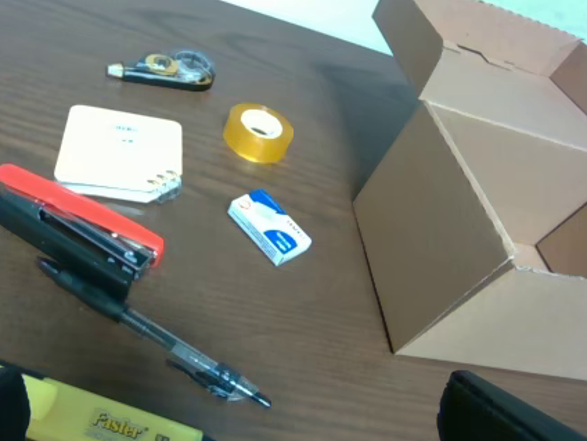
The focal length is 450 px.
With a gradient filter shading the upper part of the frame, which of the tape roll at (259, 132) or the stapler receives heavier shading?
=> the tape roll
Does the stapler fail to be farther from the camera than the tape roll?
=> yes
An arrow drawn on the photo from the stapler to the tape roll points which way horizontally, left or right?
=> right
Would nudging the tape roll rightward in the camera's view give it more room from the stapler?
=> yes
Tearing strips off a print of this image starting at its top, which of the stapler or the tape roll is torn away first?
=> the tape roll
